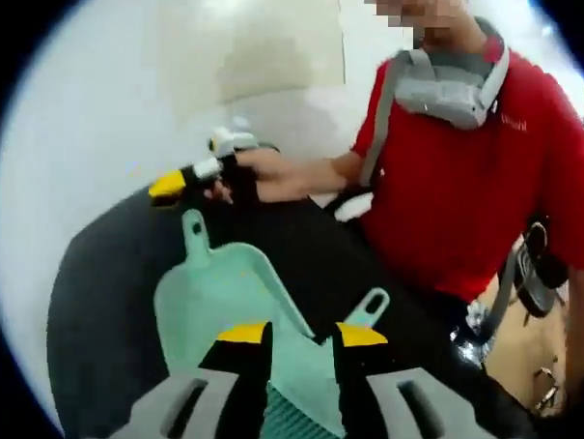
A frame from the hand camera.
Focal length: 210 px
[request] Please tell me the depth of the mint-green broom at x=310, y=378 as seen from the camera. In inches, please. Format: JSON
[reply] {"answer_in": 5.4}
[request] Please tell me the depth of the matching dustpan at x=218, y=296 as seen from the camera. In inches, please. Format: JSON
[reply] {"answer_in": 8.0}
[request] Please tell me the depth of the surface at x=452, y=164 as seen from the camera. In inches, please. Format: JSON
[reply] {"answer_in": 8.0}
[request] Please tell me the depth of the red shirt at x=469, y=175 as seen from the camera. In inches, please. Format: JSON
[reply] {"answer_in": 7.2}
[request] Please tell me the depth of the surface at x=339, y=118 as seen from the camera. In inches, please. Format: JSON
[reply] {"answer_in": 27.3}
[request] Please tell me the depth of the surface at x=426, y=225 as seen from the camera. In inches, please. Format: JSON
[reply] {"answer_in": 10.7}
